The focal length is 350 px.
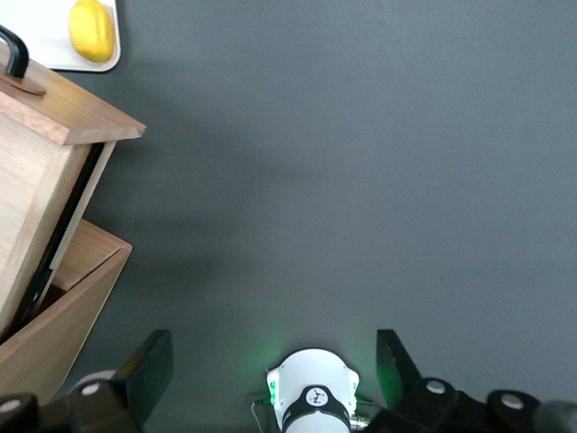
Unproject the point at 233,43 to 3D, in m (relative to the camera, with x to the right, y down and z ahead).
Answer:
(-0.090, -0.261, 0.520)

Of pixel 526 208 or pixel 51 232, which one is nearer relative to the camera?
pixel 51 232

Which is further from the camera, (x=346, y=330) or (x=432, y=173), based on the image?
(x=346, y=330)

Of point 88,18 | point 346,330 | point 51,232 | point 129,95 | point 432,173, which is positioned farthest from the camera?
point 346,330

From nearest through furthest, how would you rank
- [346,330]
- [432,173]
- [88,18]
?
[88,18]
[432,173]
[346,330]

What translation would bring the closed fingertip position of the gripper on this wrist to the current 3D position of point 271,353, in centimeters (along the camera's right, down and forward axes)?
(-3.2, 21.9, 53.7)

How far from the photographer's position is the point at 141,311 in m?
0.657

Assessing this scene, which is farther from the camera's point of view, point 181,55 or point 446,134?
point 446,134

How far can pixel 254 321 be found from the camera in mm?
669

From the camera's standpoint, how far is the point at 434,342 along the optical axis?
693 mm

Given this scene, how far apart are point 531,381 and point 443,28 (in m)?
0.723

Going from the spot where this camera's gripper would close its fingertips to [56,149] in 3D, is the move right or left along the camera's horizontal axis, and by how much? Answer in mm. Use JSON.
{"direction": "left", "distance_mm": 184}

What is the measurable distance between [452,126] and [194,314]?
1.859ft

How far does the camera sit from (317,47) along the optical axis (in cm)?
52.5

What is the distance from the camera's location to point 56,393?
701mm

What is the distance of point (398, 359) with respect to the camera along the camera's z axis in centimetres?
11.3

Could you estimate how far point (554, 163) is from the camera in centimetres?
58.8

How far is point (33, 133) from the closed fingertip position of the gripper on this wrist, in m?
0.264

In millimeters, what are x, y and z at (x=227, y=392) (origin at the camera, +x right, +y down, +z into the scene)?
(-135, 366, 719)

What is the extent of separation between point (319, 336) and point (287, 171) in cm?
33.3

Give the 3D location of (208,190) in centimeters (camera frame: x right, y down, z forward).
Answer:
(-14.2, -4.4, 58.9)

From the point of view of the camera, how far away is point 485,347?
0.700m

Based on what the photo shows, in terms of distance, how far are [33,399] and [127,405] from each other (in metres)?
0.025

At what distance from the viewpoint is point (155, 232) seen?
0.609 m

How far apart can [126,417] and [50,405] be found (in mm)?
36

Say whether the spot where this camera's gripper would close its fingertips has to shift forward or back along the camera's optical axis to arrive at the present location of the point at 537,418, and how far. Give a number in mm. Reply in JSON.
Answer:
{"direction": "back", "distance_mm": 72}

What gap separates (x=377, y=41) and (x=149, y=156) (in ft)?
1.325
